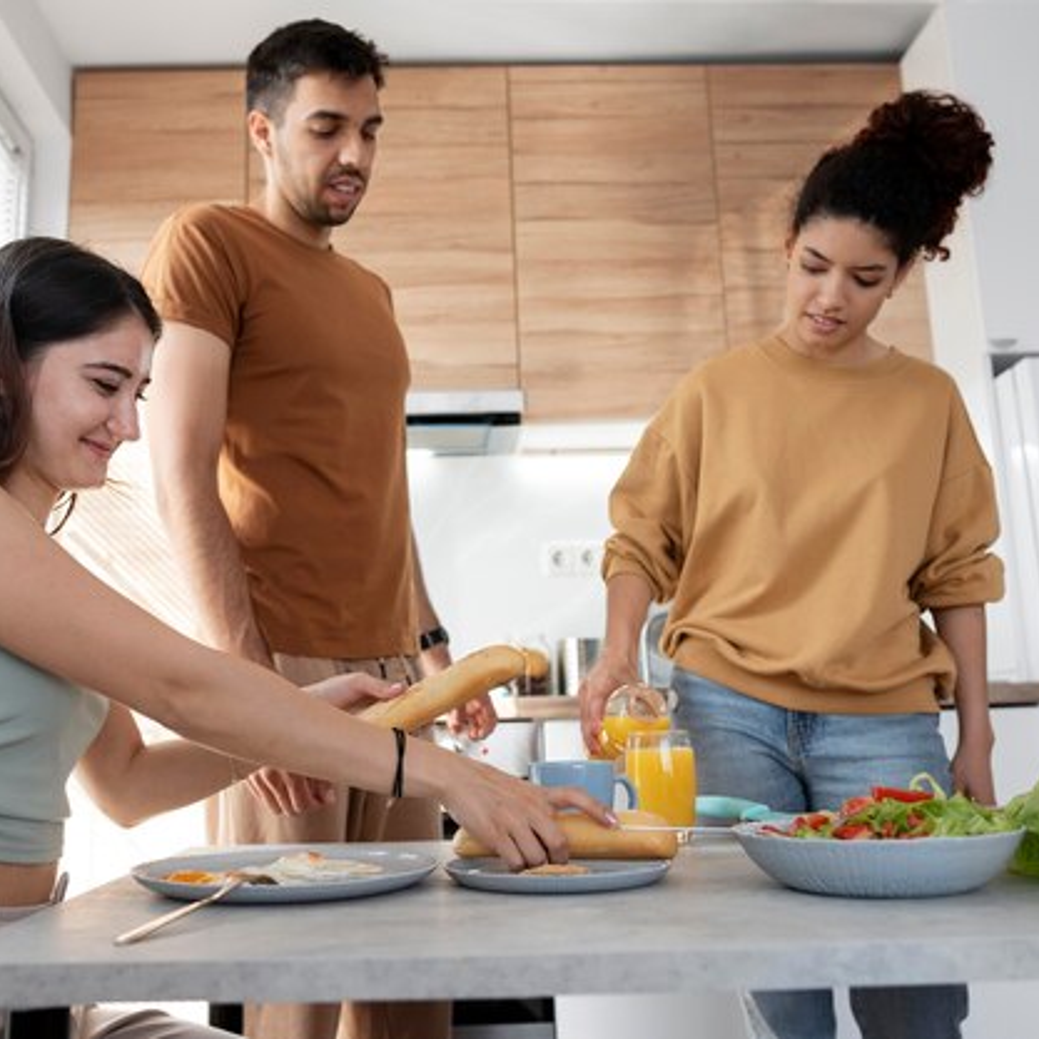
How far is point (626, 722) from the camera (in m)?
1.231
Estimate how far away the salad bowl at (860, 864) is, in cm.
71.2
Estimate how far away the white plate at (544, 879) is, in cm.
76.9
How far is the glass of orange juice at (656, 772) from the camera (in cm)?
110.4
